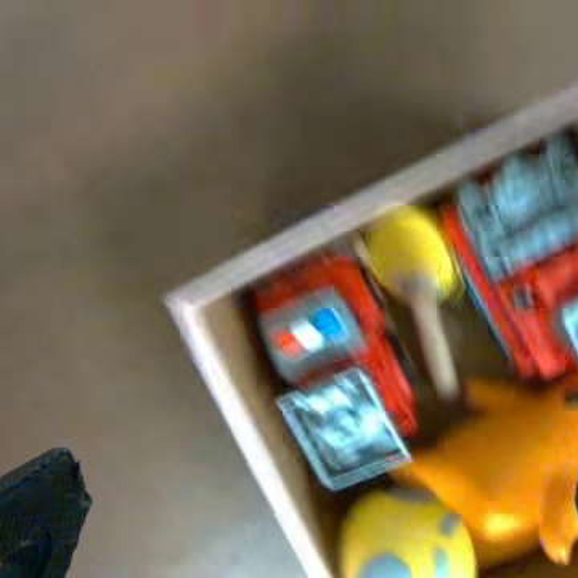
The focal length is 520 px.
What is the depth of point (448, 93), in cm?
28.8
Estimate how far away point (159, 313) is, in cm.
32.0
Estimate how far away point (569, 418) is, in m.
0.241
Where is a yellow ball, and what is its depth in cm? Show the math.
Location: (403, 532)
Edges: (342, 533), (468, 533)
Apparent span = 468 - 342 = 126 px
Physical span ≈ 5.4 cm
Distance from the camera = focal length × physical span / apparent span = 520 × 5.4 / 126 = 22.3 cm
